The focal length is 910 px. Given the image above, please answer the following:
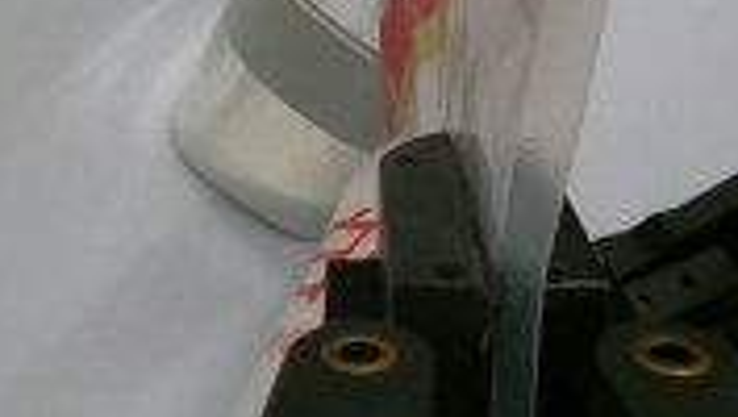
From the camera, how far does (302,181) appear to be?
28.6 cm

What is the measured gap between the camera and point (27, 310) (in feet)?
0.87

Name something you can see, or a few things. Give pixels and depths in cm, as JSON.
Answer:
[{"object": "tub", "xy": [298, 52], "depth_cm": 23.2}]

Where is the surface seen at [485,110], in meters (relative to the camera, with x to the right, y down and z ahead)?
(0.012, -0.011, 0.097)

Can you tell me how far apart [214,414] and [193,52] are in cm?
12.9

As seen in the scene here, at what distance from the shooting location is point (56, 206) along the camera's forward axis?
0.925ft

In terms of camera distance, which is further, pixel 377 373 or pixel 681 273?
pixel 681 273

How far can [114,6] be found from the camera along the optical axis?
0.32 metres

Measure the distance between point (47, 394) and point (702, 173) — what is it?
11.54 inches

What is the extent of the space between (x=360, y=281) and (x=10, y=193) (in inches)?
8.40

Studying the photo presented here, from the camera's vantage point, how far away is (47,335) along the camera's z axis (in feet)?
0.87

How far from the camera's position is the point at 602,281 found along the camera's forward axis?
8.3cm

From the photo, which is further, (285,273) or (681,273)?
(285,273)

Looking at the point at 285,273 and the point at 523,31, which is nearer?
the point at 523,31

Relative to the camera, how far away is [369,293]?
9.4cm

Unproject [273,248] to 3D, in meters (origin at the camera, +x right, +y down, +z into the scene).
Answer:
(-0.032, 0.013, 0.307)

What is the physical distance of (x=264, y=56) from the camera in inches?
9.42

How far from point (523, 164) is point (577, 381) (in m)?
0.02
